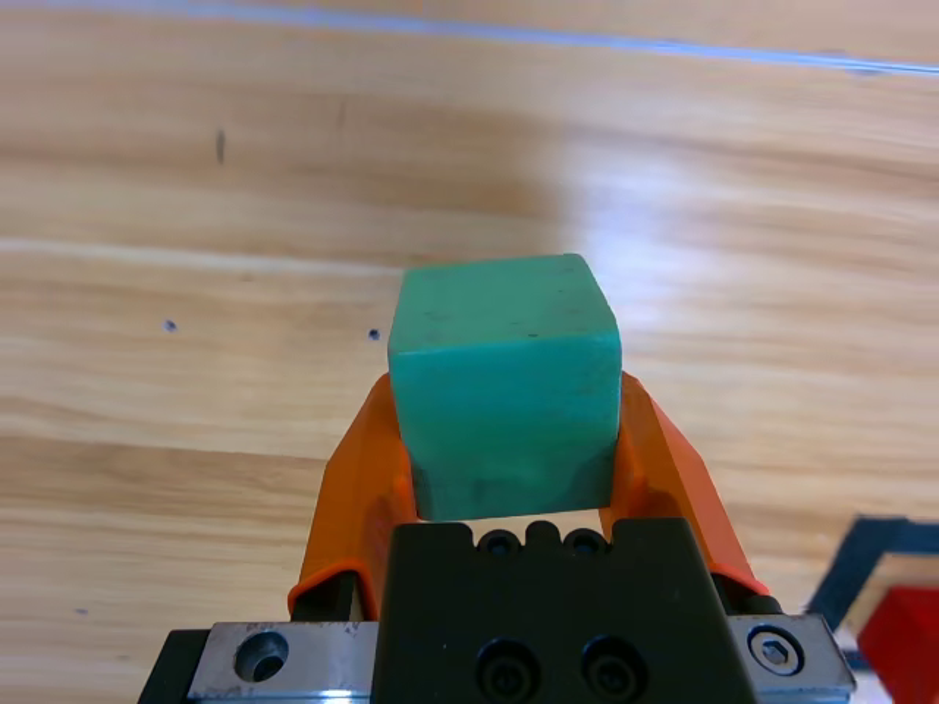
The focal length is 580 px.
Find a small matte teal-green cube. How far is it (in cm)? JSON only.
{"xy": [506, 358], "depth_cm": 10.7}
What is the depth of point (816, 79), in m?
0.15
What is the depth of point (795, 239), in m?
0.17
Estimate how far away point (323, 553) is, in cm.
9.4
